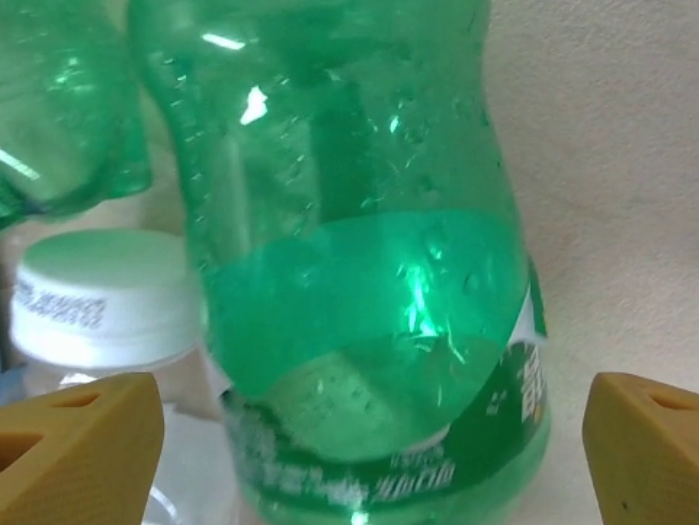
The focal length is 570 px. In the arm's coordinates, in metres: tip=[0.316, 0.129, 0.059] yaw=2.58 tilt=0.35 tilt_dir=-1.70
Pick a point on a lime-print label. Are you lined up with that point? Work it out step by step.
Lime-print label: at (499, 422)
Spot straight below the gripper: (372, 399)
Gap right in the picture ≈ 0.020 m
Gap up in the picture ≈ 0.001 m
Picture right, in the arm's axes = (cos(yaw), sin(yaw)) = (cos(2.58), sin(2.58)) = (-0.846, 0.533)
Picture up, in the arm's axes = (-sin(yaw), cos(yaw)) = (-0.533, -0.846)
Move = gap right × picture right + gap up × picture up = 0.020 × (-0.846, 0.533) + 0.001 × (-0.533, -0.846) = (-0.017, 0.010) m
Target = tip + move = (0.316, 0.129) + (-0.017, 0.010) = (0.299, 0.139) m
Distance to move = √((-0.017)² + 0.010²) = 0.01972 m
Lined up (within 0.02 m)? 0.01972 < 0.02, so yes
